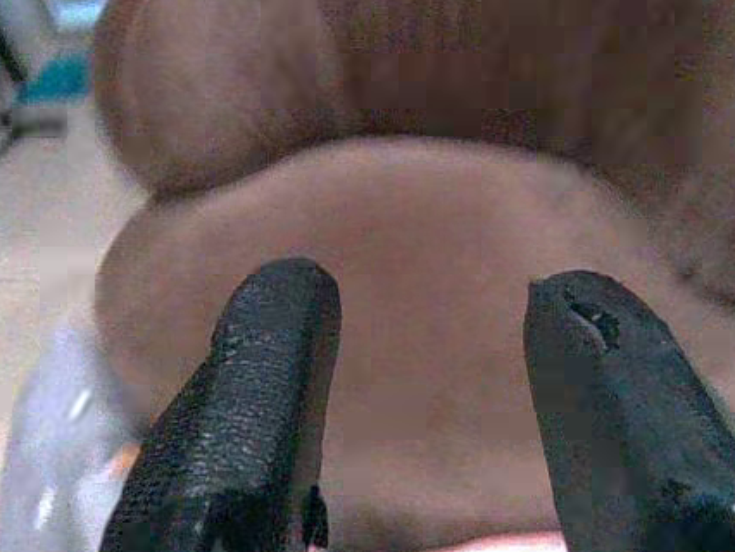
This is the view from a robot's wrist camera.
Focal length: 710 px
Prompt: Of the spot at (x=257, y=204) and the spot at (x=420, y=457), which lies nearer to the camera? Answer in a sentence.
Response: The nearer to the camera, of the spot at (x=257, y=204) and the spot at (x=420, y=457), is the spot at (x=420, y=457).

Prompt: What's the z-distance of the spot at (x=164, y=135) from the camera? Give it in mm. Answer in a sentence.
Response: The camera sees the spot at (x=164, y=135) at a depth of 901 millimetres.

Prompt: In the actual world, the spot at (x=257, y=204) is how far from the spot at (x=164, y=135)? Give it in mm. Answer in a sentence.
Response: distance from the spot at (x=257, y=204) to the spot at (x=164, y=135) is roughly 151 millimetres

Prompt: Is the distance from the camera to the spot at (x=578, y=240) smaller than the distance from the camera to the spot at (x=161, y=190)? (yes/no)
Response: Yes

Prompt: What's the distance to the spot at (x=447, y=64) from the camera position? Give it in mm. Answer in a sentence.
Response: Relative to the camera, the spot at (x=447, y=64) sits at a depth of 900 millimetres.

